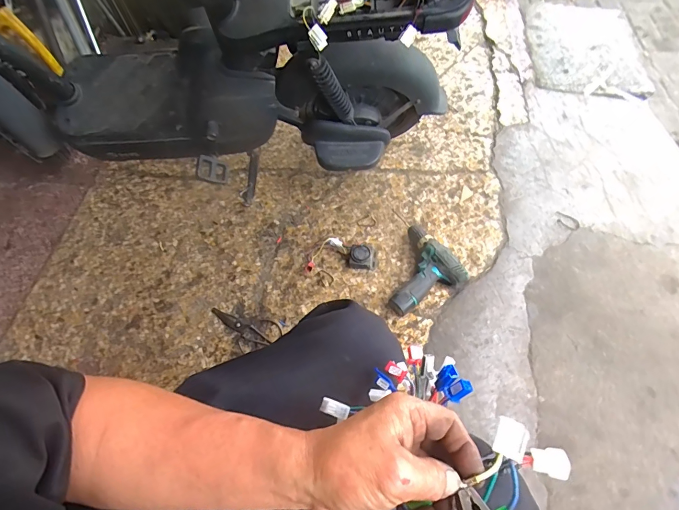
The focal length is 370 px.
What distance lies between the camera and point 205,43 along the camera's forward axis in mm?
830

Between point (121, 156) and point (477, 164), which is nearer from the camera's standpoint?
point (121, 156)

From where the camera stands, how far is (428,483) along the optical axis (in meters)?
0.23

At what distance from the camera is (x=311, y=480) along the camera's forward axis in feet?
0.79

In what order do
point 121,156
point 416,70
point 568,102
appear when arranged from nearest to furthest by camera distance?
1. point 416,70
2. point 121,156
3. point 568,102

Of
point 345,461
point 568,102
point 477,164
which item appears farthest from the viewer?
point 568,102

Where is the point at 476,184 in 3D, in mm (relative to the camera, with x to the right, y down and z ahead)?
(378, -193, 1022)

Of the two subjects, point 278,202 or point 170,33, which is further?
point 170,33

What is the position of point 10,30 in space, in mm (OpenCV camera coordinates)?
(-949, -647, 1070)

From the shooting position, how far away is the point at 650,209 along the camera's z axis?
3.390 feet

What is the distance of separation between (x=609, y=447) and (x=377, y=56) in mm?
918

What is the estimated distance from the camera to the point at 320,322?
0.44 m

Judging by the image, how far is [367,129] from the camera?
0.90 meters

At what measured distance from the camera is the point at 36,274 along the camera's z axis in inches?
37.45

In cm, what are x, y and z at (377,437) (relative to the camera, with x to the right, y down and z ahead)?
(2.5, 11.9, 24.3)

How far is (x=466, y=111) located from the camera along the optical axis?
1.17 metres

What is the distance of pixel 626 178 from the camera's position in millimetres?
1068

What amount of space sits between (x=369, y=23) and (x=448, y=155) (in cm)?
53.1

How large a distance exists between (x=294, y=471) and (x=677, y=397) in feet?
3.09

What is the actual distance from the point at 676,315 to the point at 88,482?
3.806 feet

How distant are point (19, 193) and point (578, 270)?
5.061ft

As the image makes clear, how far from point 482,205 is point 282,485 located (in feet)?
2.93

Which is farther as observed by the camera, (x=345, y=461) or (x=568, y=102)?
(x=568, y=102)
